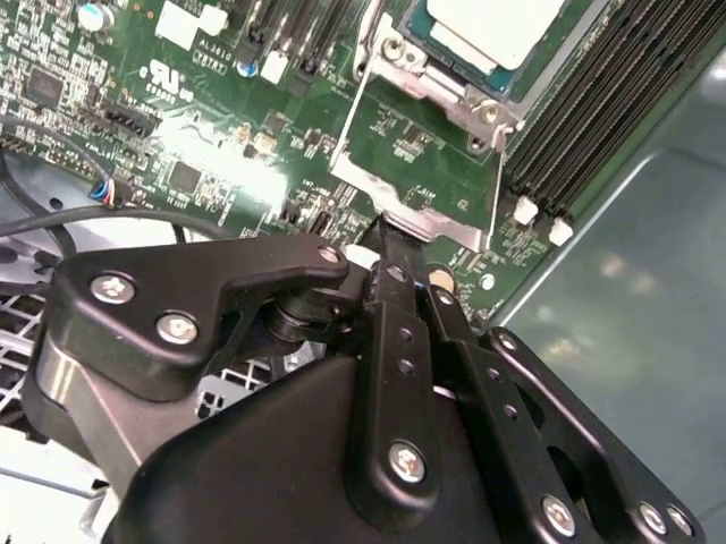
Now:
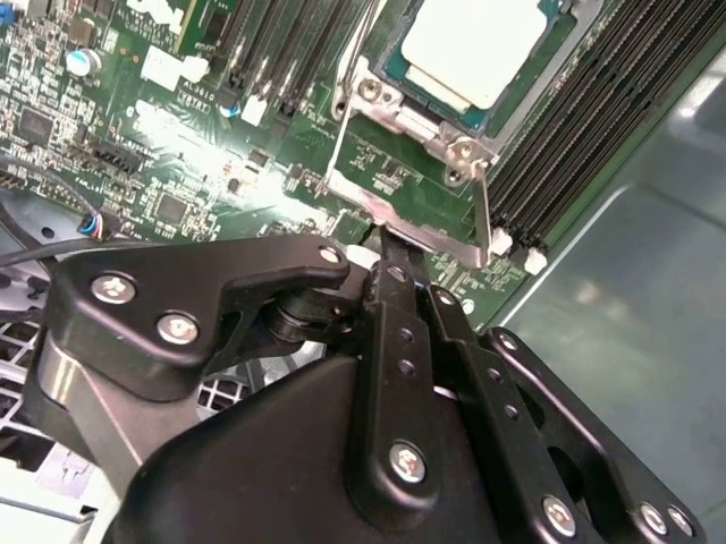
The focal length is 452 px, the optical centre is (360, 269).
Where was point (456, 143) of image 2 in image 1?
[481, 106]
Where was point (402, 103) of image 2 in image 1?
[426, 64]
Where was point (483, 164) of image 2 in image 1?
[508, 130]
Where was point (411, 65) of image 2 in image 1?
[436, 22]
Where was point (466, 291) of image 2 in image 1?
[487, 266]
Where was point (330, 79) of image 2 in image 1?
[352, 38]
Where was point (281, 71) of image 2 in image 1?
[302, 28]
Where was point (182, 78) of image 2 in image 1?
[199, 33]
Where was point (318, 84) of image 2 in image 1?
[338, 43]
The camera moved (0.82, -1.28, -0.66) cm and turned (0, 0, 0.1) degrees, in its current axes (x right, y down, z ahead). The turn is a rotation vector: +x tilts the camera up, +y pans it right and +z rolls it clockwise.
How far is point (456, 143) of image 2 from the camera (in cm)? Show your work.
In image 1: (481, 106)
Lens distortion: small
With the camera's turn undone = (481, 106) rotated by (0, 0, -0.1) degrees = (481, 106)
Disparity in y = 106 - 143 = -37 px
Pixels from centre = 106 - 269 = -163 px
Depth = (focal length · move down - pixels from centre · move ahead) / disparity = (452 · (-1.28) - (-163) · (-0.66)) / (-37) = (-578.56 - 107.58) / (-37) = -686.14 / (-37) = 18.5 cm
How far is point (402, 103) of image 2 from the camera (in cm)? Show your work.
In image 1: (426, 64)
Lens distortion: small
With the camera's turn undone = (426, 64) rotated by (0, 0, -0.1) degrees = (426, 64)
Disparity in y = 64 - 103 = -39 px
Pixels from centre = 64 - 269 = -205 px
Depth = (focal length · move down - pixels from centre · move ahead) / disparity = (452 · (-1.28) - (-205) · (-0.66)) / (-39) = (-578.56 - 135.3) / (-39) = -713.86 / (-39) = 18.3 cm
